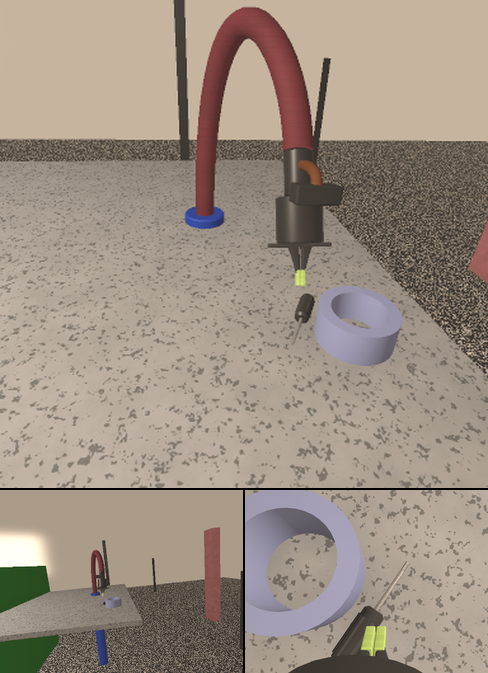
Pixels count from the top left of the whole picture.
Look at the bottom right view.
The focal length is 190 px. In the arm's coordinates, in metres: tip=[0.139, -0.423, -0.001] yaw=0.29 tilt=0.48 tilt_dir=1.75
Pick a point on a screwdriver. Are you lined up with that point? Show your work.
Screwdriver: pixel (363, 620)
Going straight down, the gripper lands at: (377, 626)
Offset right in the picture ≈ -0.012 m
Offset up in the picture ≈ 0.005 m
Picture right, in the arm's axes = (cos(yaw), sin(yaw)) = (cos(0.29), sin(0.29)) = (0.958, 0.286)
Picture up, in the arm's axes = (-sin(yaw), cos(yaw)) = (-0.286, 0.958)
Move = offset right × picture right + offset up × picture up = -0.012 × (0.958, 0.286) + 0.005 × (-0.286, 0.958) = (-0.013, 0.001) m
New position = tip + move = (0.139, -0.423) + (-0.013, 0.001) = (0.126, -0.422) m
Distance to move = √((-0.013)² + 0.001²) = 0.013 m
Lined up (within 0.02 m)? 0.013 < 0.02, so yes
